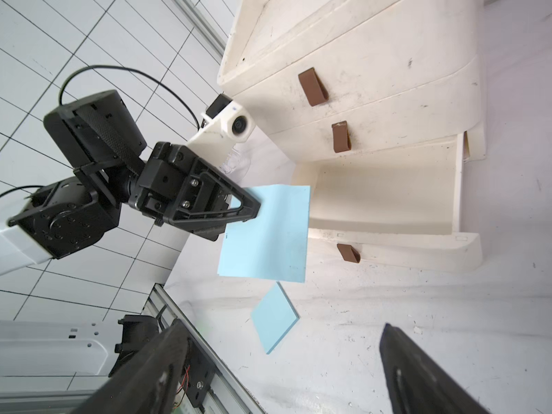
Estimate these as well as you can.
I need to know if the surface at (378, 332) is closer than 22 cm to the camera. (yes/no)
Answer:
no
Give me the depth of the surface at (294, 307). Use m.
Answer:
The surface at (294, 307) sits about 0.381 m away.
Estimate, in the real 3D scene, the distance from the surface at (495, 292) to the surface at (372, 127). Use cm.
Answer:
I'd say 21.0 cm.
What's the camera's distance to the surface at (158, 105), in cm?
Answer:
I'd estimate 69.4 cm.
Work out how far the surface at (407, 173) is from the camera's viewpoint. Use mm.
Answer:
It's roughly 340 mm from the lens.
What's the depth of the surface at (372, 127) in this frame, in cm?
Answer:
Close to 28.0 cm.
